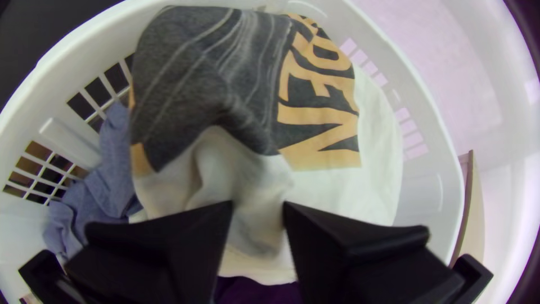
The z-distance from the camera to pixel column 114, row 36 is 9.4 centimetres.
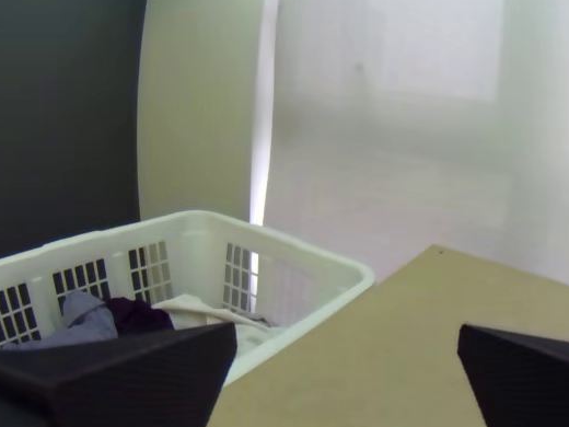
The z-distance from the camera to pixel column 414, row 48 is 57.8 centimetres.
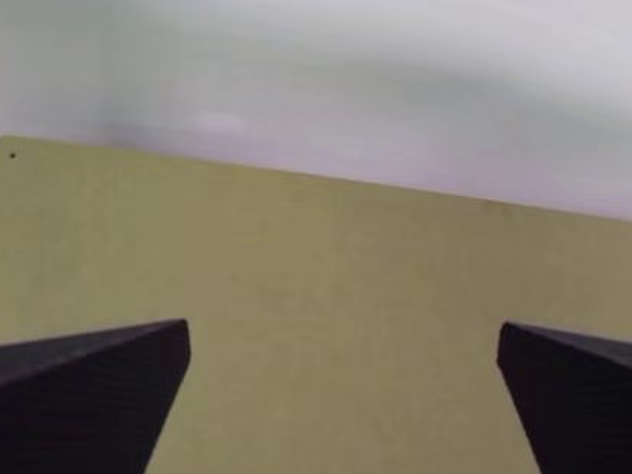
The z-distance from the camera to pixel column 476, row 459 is 46.7 centimetres.
